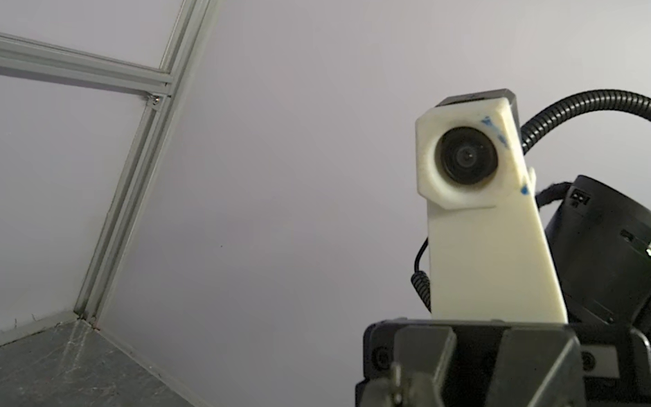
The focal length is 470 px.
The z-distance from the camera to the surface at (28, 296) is 80cm.
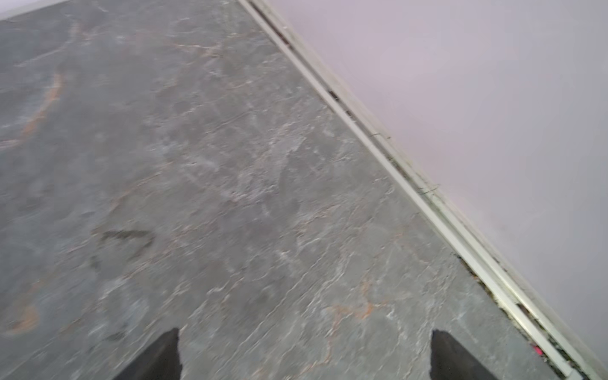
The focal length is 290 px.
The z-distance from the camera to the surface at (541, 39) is 18cm.
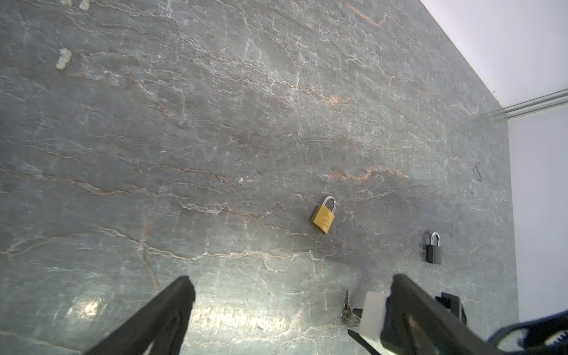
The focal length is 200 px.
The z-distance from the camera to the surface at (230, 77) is 22cm.
